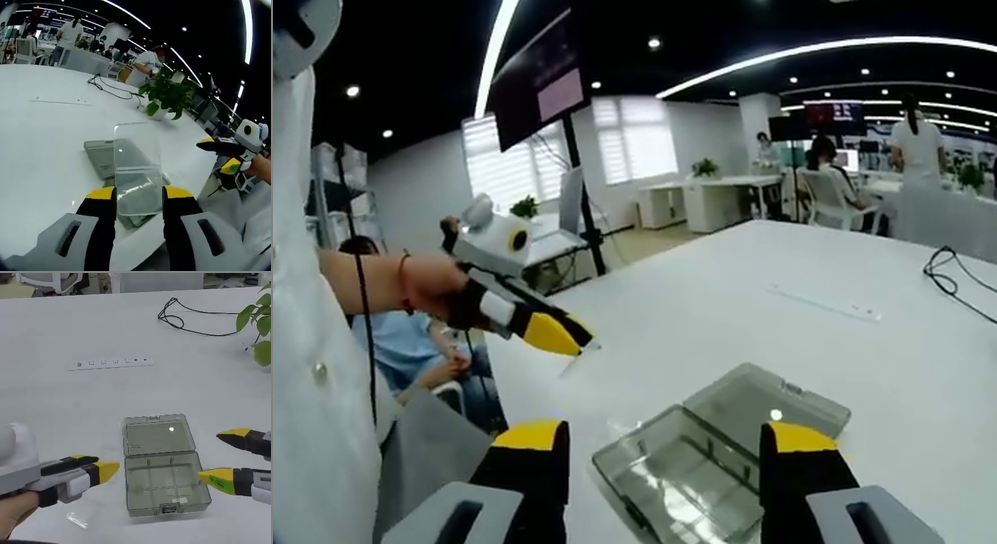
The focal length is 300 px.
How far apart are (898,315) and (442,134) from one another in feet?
19.218

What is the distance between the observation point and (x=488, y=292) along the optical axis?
23.6 cm

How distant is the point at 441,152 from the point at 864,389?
570.6cm

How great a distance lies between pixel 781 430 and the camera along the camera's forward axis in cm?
8.0

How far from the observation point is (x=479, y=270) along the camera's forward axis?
0.265 meters

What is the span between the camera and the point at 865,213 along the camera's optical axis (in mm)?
1597

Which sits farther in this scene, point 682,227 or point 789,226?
point 682,227

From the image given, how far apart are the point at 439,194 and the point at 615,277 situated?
479.5cm

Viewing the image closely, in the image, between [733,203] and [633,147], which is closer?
[733,203]

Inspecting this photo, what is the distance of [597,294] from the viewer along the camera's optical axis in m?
0.794

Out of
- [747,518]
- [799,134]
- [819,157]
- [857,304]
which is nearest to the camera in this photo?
[747,518]

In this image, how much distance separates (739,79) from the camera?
4685 millimetres

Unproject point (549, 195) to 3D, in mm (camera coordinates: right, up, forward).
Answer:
(-1512, 1346, 4962)

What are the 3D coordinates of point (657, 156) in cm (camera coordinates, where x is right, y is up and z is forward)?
(40.7, 231.4, 560.8)

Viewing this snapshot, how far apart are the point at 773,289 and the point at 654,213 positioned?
451.1 cm

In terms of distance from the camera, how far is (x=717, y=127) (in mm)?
6108

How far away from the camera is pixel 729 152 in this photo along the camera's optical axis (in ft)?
20.739

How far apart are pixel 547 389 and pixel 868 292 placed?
65.7cm

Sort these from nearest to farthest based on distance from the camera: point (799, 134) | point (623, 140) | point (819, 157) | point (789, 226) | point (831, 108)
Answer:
point (789, 226) → point (819, 157) → point (831, 108) → point (799, 134) → point (623, 140)

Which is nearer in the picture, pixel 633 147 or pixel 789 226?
pixel 789 226

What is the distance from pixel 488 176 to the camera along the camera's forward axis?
446.1 centimetres

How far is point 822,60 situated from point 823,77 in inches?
29.94

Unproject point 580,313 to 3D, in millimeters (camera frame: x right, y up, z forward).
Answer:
(-131, -97, 696)
